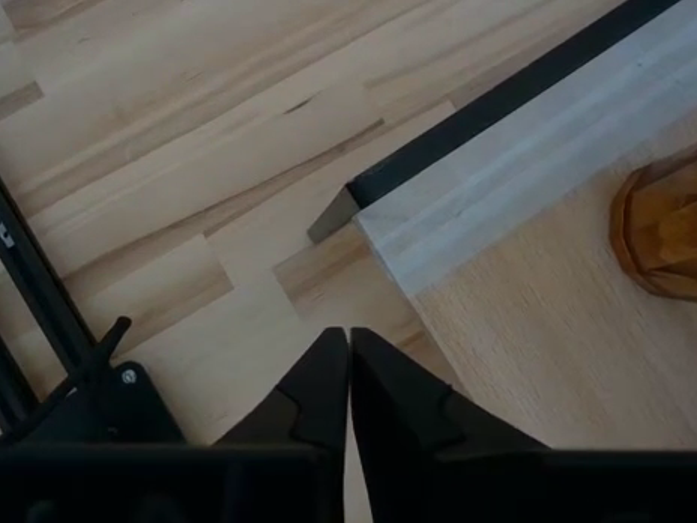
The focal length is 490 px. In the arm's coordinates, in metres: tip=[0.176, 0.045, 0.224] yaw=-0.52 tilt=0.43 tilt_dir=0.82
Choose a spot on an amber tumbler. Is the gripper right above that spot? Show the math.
Amber tumbler: pixel (696, 209)
Spot straight below the gripper: (284, 320)
Gap right in the picture ≈ 0.128 m
Gap up in the picture ≈ 0.042 m
Picture right, in the arm's axes = (cos(yaw), sin(yaw)) = (cos(-0.52), sin(-0.52)) = (0.868, -0.497)
Picture up, in the arm's axes = (-sin(yaw), cos(yaw)) = (0.497, 0.868)
Move = gap right × picture right + gap up × picture up = 0.128 × (0.868, -0.497) + 0.042 × (0.497, 0.868) = (0.132, -0.027) m
Goal = tip + move = (0.176, 0.045) + (0.132, -0.027) = (0.308, 0.018) m
Length of the move = √(0.132² + (-0.027)²) = 0.135 m
Lined up (within 0.02 m)? 0.135 ≥ 0.02, so no
